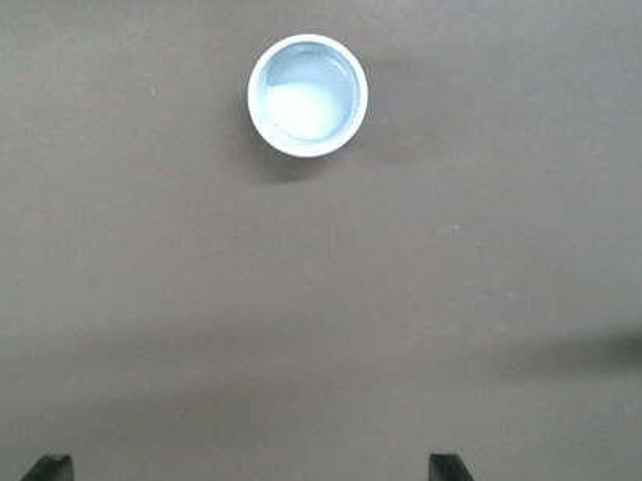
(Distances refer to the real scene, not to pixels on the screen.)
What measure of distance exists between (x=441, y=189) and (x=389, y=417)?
23.5cm

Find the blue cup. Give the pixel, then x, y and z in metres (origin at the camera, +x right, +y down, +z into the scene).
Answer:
[308, 96], at (-0.012, -0.130, 0.553)

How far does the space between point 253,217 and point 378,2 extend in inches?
8.78

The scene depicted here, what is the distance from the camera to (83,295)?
599 mm

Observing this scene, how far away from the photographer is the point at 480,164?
566mm

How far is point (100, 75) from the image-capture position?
0.56 meters

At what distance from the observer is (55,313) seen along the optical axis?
0.60m

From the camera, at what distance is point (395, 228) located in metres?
0.58

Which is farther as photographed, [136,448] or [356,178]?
[136,448]

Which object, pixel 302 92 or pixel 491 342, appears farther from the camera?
pixel 491 342

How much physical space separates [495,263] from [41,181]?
447mm

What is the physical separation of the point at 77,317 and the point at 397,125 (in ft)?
1.22

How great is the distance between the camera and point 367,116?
0.56m

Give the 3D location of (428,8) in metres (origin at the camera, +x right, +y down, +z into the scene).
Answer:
(0.093, -0.202, 0.542)

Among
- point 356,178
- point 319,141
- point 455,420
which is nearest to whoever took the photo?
point 319,141

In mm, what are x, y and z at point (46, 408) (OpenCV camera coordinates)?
(-296, 181, 623)

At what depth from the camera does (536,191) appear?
56.9 centimetres

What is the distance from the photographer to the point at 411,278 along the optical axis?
58.7 centimetres
